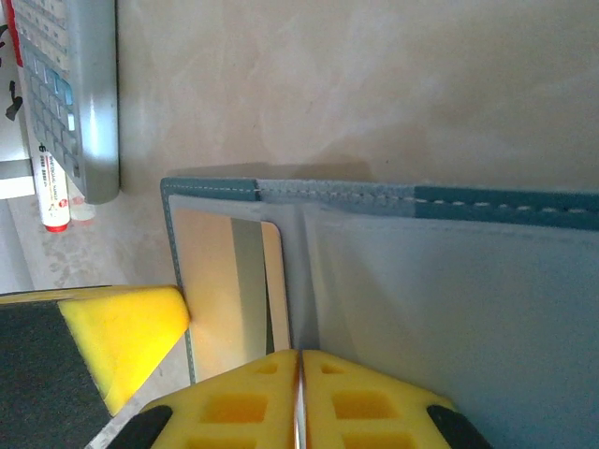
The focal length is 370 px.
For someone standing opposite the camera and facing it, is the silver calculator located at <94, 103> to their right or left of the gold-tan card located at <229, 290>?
right
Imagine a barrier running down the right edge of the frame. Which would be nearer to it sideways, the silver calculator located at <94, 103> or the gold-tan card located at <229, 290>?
the gold-tan card
